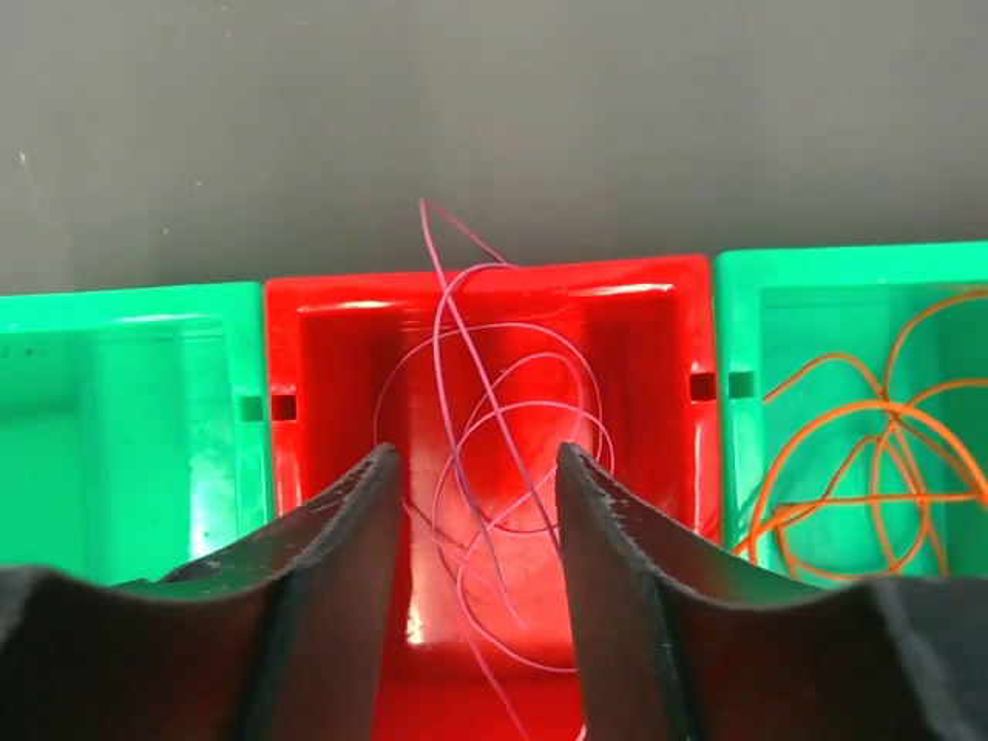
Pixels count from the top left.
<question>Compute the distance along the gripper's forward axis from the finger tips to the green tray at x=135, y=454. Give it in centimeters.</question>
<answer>Estimated 5.3 centimeters.</answer>
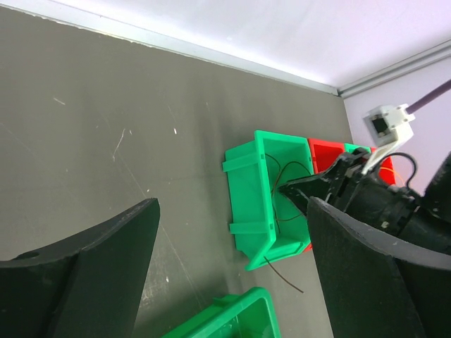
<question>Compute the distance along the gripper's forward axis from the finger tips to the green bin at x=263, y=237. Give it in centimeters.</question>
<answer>Estimated 7.7 centimeters.</answer>
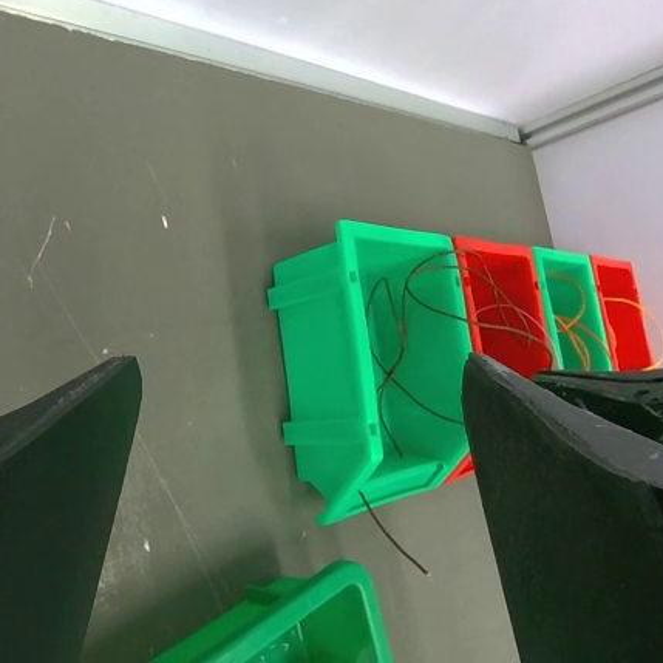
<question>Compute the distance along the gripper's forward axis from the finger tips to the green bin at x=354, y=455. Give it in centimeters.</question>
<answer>Estimated 7.4 centimeters.</answer>
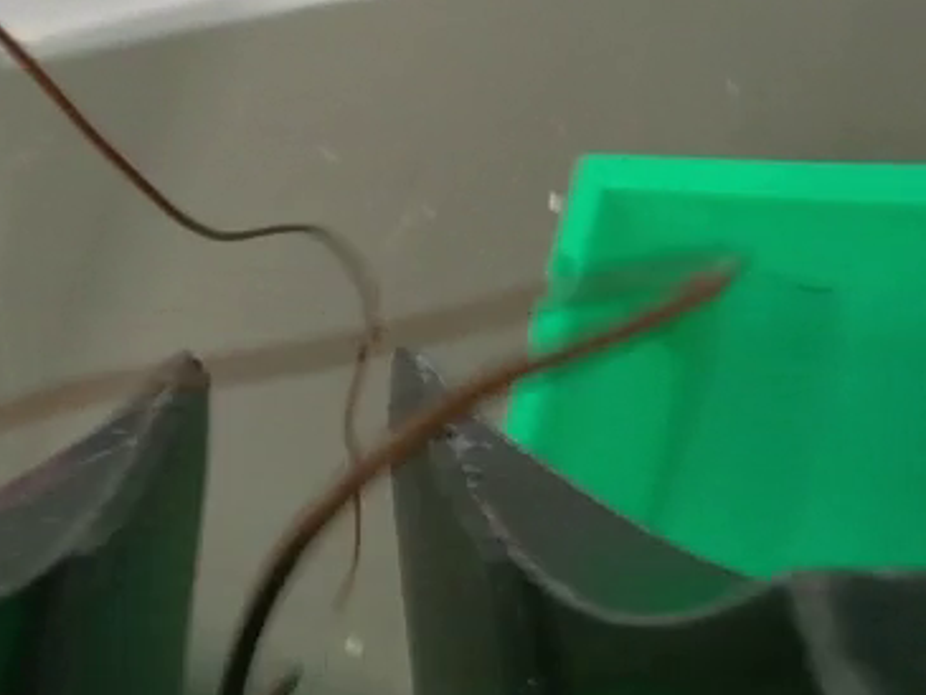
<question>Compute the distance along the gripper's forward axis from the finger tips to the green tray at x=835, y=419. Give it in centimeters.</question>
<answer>Estimated 6.5 centimeters.</answer>
